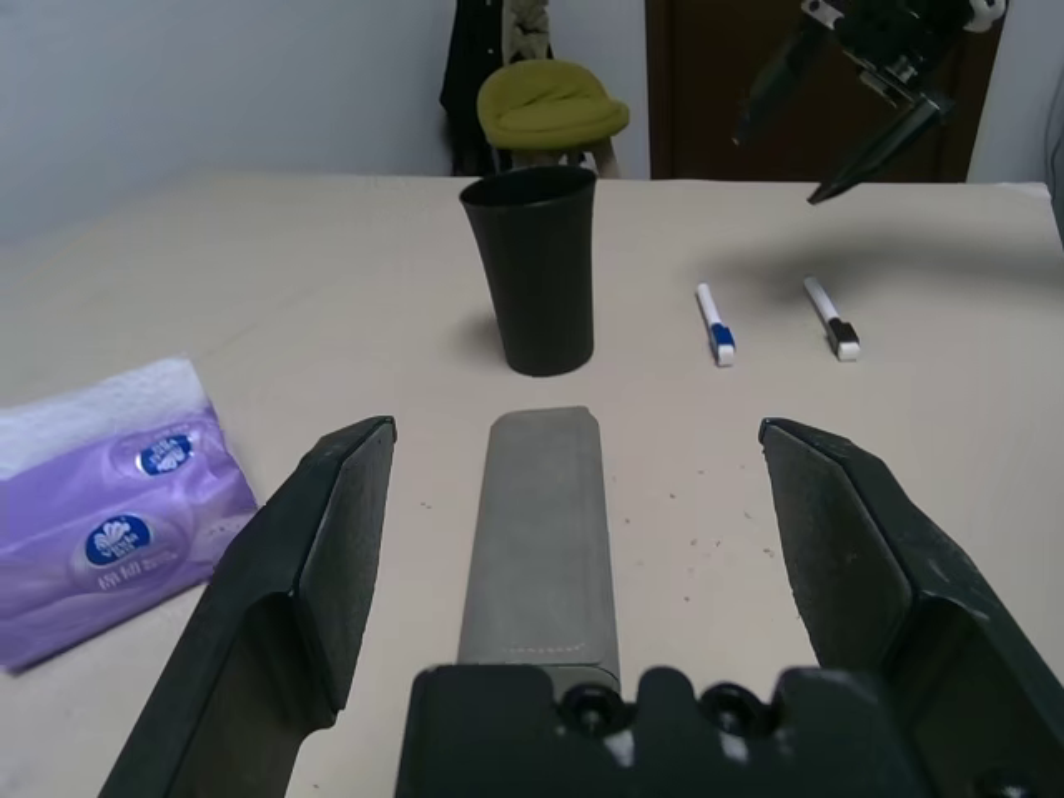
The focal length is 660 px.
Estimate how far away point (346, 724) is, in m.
0.241
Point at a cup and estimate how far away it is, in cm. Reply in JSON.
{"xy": [529, 215], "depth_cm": 35.1}
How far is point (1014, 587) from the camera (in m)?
0.247
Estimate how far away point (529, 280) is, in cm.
37.9
